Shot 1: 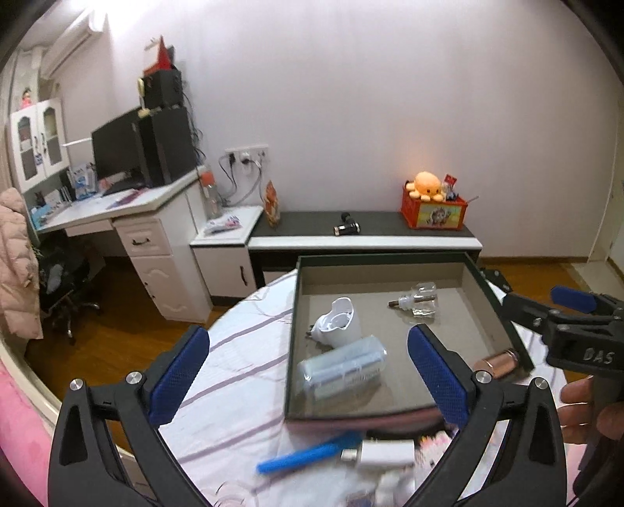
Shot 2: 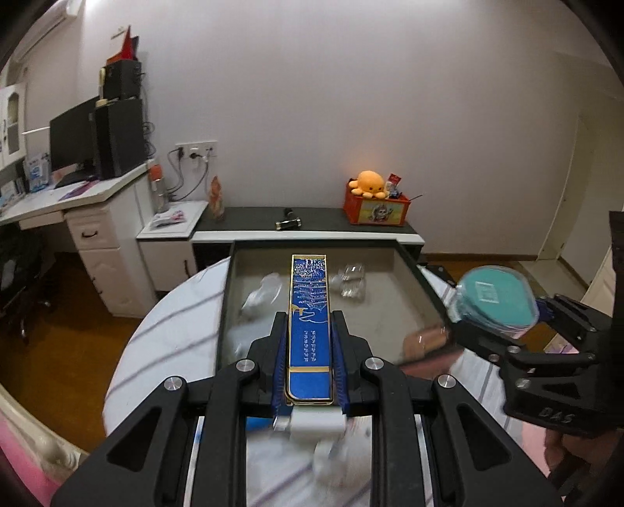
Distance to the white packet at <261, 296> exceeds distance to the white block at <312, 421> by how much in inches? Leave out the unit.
4.1
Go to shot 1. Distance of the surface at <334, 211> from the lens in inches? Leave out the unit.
52.3
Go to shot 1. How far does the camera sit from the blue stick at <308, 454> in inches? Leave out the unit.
6.5
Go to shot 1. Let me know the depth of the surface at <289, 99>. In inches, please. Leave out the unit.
40.0
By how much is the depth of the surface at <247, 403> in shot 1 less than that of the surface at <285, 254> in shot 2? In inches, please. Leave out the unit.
6.3
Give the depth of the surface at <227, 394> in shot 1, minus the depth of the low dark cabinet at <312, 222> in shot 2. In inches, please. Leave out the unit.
-38.9
